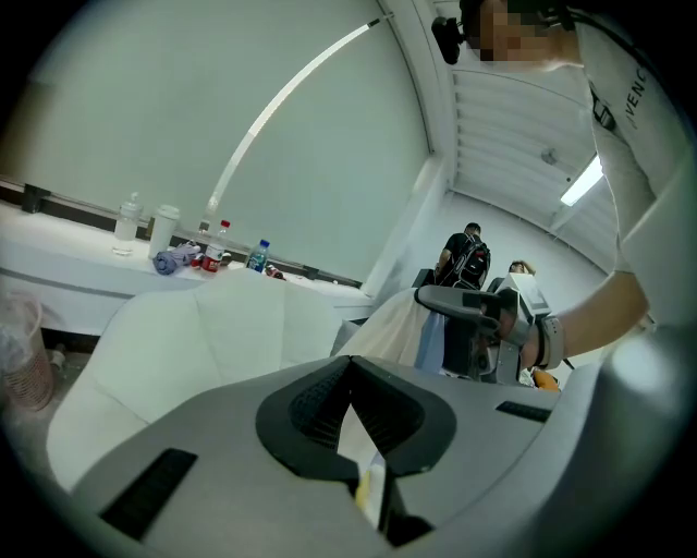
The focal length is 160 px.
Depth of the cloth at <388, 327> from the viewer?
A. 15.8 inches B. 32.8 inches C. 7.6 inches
C.
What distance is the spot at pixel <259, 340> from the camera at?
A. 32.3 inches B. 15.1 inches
B.
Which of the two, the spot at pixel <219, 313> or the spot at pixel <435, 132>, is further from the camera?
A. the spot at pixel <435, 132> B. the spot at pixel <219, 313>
A.
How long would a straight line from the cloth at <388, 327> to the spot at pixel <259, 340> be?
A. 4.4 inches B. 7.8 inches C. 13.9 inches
C.
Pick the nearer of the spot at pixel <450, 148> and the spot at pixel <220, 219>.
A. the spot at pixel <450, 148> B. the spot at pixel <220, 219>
B.
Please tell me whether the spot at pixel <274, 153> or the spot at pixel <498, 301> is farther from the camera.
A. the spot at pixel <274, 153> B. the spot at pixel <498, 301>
A.
